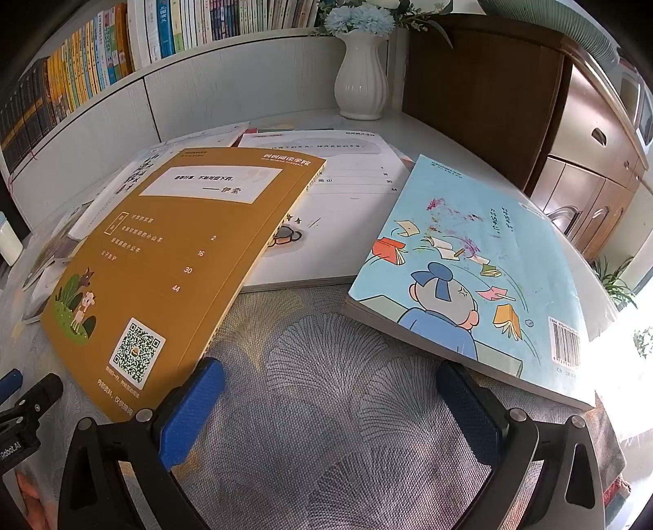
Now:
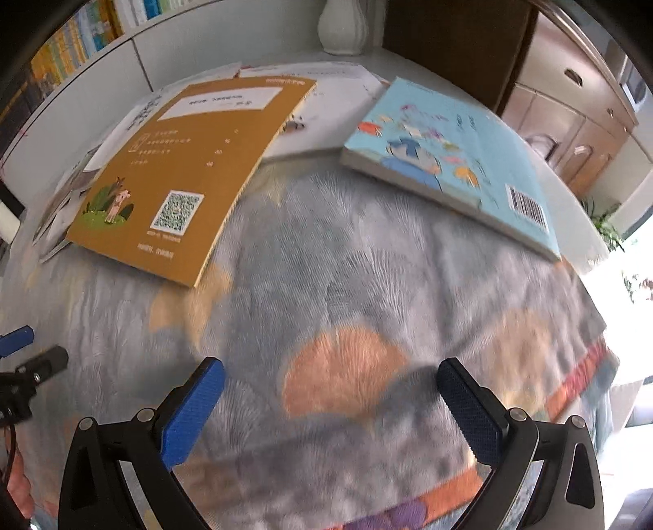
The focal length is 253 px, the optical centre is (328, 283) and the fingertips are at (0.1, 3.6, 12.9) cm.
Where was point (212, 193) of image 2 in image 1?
[172, 339]
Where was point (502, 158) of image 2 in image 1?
[543, 273]
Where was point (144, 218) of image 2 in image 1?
[104, 346]
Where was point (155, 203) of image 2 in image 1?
[116, 329]
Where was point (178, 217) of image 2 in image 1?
[137, 362]
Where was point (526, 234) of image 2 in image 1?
[565, 393]
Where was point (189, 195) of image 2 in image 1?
[150, 334]
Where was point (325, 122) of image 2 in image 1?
[329, 230]
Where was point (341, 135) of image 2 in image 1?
[349, 255]
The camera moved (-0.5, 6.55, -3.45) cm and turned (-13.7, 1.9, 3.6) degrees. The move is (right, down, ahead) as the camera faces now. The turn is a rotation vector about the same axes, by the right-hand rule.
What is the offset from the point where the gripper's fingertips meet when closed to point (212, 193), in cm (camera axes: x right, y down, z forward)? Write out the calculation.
In image 1: (172, 339)
Lens distortion: too large to triangulate
Estimated depth ≈ 14.2 cm
Right of the camera ≈ -7.5 cm
Down from the camera ≈ -5.8 cm
From the fingertips = (right, down, depth) - fingertips = (-7.5, -5.8, 14.2) - (0.1, 3.6, 12.9) = (-7.6, -9.4, 1.3) cm
Between the fingers? no
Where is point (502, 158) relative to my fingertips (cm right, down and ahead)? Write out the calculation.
In image 1: (543, 273)
Lens distortion: too large to triangulate
Estimated depth ≈ 17.1 cm
Right of the camera ≈ 16.0 cm
Down from the camera ≈ -11.6 cm
From the fingertips = (right, down, depth) - fingertips = (16.0, -11.6, 17.1) - (0.1, 3.6, 12.9) = (15.9, -15.2, 4.2) cm
Between the fingers? no
